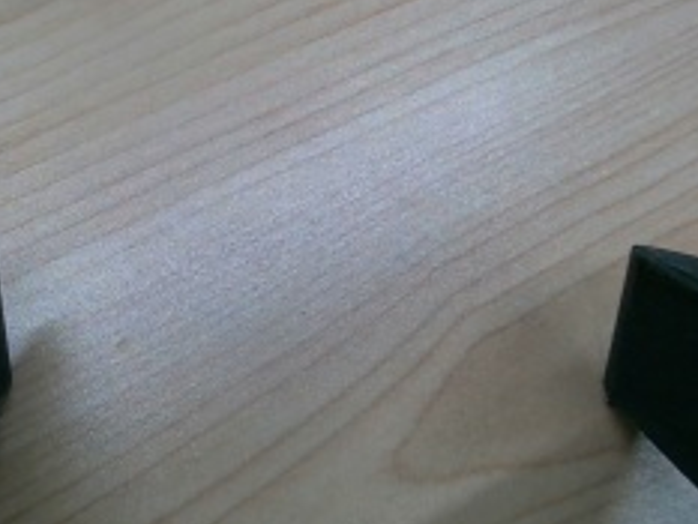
Q1. I need to know which of the surface at (67,501) and the surface at (531,151) is farther from the camera.
A1. the surface at (531,151)

Q2. What distance separates the surface at (283,112) from the camera? I need it in mm.
A2. 120 mm

Q3. Find the difference in distance from the camera, the surface at (444,4) versus the surface at (669,270). I need it in mm.
A3. 52 mm

Q4. Kindly provide the distance between the surface at (432,76) and the surface at (444,4). I need it in mm.
A4. 20 mm

Q5. How far from the camera would you say the surface at (651,405) is? I need it in mm.
A5. 89 mm

Q6. What depth would a depth sensor at the camera report for the surface at (432,76)? I need it in mm.
A6. 128 mm

Q7. From the surface at (531,151), how far is the surface at (67,501)? I need it in mm.
A7. 97 mm

